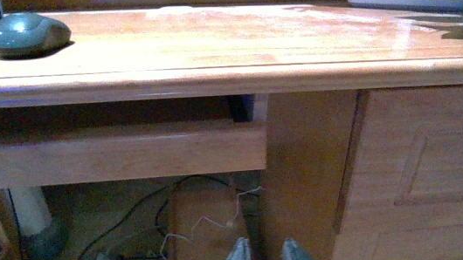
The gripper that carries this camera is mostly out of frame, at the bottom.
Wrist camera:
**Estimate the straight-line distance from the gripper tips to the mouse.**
~351mm

